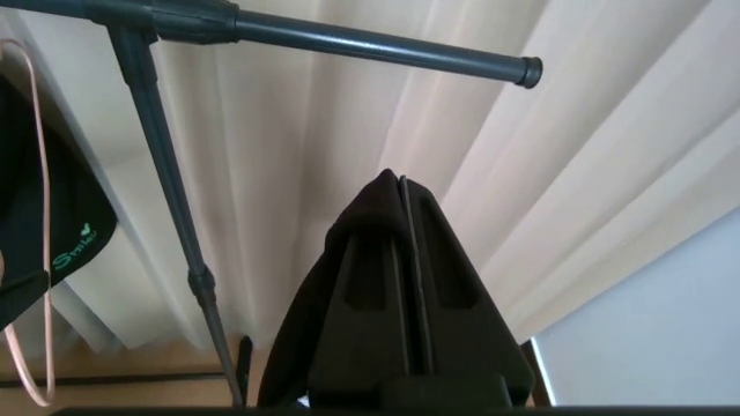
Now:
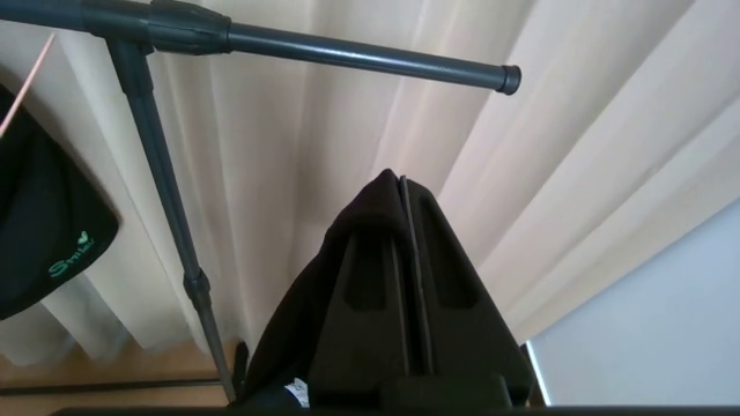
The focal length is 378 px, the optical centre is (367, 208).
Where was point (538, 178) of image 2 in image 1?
[548, 175]
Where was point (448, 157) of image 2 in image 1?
[456, 153]
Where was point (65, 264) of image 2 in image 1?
[68, 256]
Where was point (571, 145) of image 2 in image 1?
[583, 141]
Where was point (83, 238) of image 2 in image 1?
[86, 230]
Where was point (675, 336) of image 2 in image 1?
[684, 336]
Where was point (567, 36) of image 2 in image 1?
[583, 28]
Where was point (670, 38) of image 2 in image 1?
[691, 31]
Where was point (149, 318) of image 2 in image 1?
[153, 312]
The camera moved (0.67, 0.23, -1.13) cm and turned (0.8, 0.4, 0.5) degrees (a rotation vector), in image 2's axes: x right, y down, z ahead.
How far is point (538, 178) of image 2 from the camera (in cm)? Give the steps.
Match in image 1: (548, 175)
Lens distortion: small
With the camera's turn undone = (548, 175) rotated by (-0.8, -0.4, -0.5) degrees = (544, 179)
Disparity in x = 544 − 538 = 6 px, too small to triangulate
Estimated depth ≈ 70.3 cm
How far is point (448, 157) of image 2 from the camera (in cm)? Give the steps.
Match in image 1: (456, 153)
Lens distortion: small
With the camera's turn undone = (456, 153) rotated by (-0.8, -0.4, -0.5) degrees = (453, 158)
Disparity in x = 453 − 448 = 5 px, too small to triangulate
Estimated depth ≈ 65.3 cm
